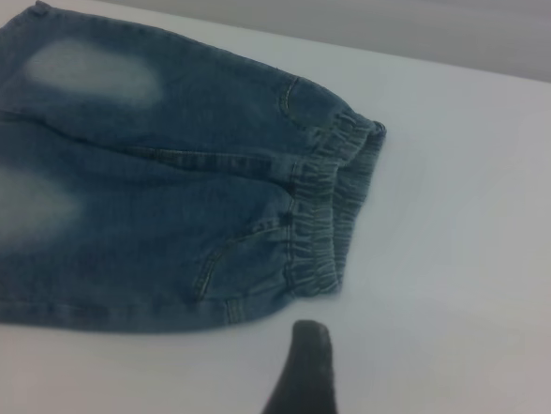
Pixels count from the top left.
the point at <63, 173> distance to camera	572mm
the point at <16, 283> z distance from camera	502mm
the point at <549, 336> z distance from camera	504mm
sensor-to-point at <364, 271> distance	542mm
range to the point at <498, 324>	510mm
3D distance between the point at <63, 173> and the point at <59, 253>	98mm
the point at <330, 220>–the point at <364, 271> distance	60mm
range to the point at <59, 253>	514mm
